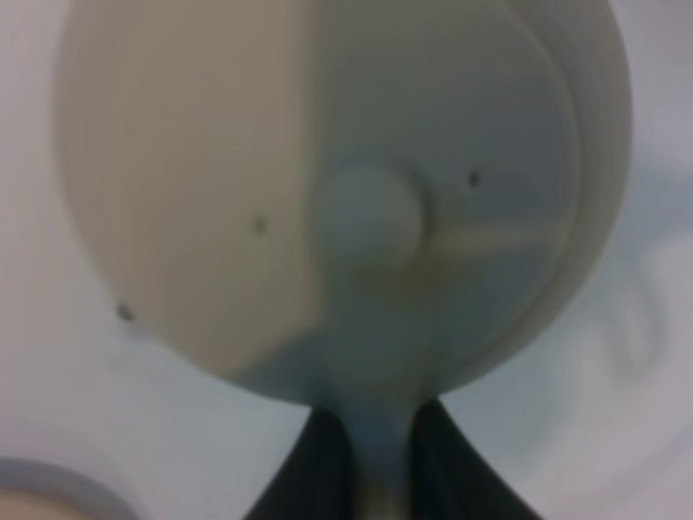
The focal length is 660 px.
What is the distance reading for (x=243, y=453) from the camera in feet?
0.724

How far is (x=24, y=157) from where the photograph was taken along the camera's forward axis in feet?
0.561

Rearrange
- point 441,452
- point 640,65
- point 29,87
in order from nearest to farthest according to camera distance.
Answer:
point 441,452 → point 29,87 → point 640,65

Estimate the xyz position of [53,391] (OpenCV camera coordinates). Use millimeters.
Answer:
(-85, 38, 192)

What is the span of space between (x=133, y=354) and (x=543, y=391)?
156 mm

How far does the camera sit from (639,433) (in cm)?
29.0

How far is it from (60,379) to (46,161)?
0.063 m

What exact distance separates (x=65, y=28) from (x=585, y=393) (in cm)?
22.6

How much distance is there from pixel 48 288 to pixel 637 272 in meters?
0.211

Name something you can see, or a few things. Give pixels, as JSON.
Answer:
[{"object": "teapot", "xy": [324, 184]}]

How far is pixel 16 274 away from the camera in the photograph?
17.9cm

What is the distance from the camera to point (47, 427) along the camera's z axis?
0.640ft

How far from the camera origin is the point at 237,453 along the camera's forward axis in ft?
0.722

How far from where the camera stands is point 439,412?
0.108 m

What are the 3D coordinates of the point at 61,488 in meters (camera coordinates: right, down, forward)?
(-0.087, 0.069, 0.202)

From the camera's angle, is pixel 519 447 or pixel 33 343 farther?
pixel 519 447

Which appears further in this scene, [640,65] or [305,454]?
[640,65]

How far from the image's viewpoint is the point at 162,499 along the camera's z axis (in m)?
0.216
